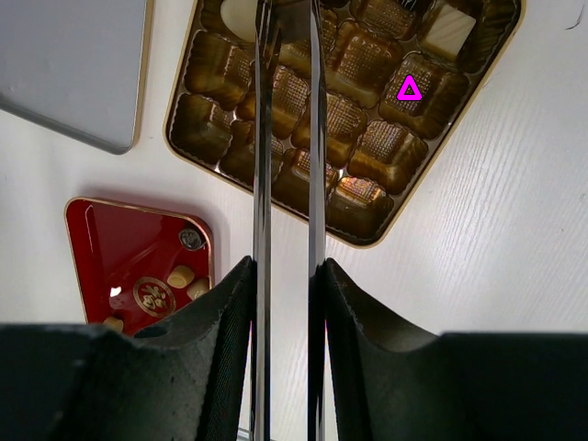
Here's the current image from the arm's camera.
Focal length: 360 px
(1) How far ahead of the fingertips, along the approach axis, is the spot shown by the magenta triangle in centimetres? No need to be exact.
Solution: 15cm
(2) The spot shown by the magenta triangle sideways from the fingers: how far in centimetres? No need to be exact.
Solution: 8cm right
